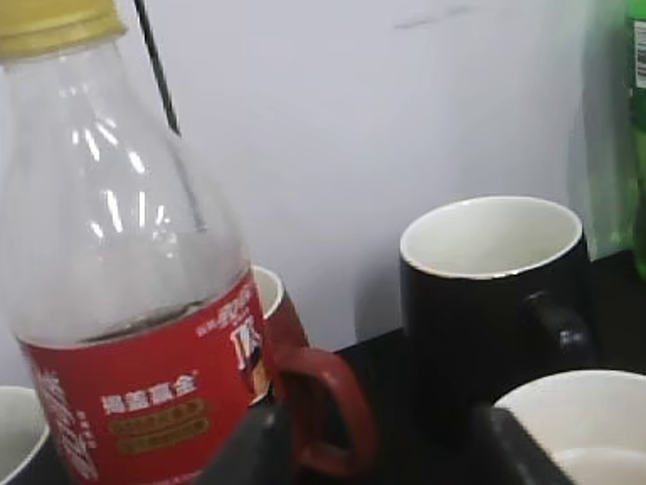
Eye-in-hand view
I'm checking: the spot at (476,398) further than 60 centimetres from the camera? Return a boolean.
false
I'm checking: the spot at (52,469) further than 10 centimetres from the camera? Return a boolean.
true
I'm checking: the spot at (315,26) further than 53 centimetres from the camera? Return a boolean.
false
I'm checking: the spot at (374,325) further than 90 centimetres from the camera? Return a boolean.
false
I'm checking: the spot at (431,15) further than 18 centimetres from the camera? Return a boolean.
true
